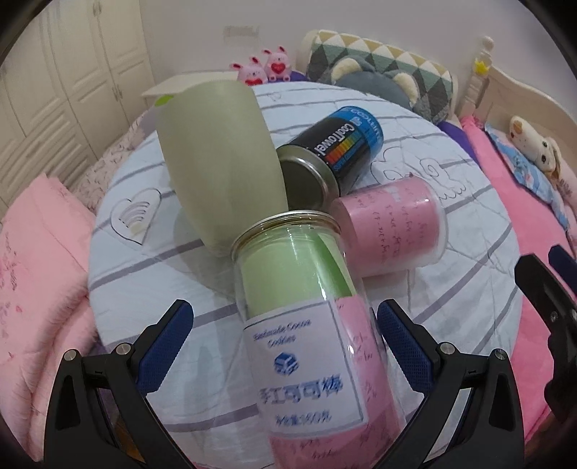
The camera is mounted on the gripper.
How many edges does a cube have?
12 edges
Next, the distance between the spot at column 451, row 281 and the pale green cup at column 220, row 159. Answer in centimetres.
19.6 centimeters.
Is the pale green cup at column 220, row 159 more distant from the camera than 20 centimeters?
Nope.
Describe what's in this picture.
Several colourful cylindrical containers lie on a round, wood-patterned table, with dark gripper fingers at the edges and pink bedding and soft toys in the background.
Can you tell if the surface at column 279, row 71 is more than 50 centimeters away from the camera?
Yep.
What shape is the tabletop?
Round
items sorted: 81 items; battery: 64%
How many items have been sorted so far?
81 items
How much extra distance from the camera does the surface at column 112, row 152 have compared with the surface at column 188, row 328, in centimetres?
84.2 centimeters.
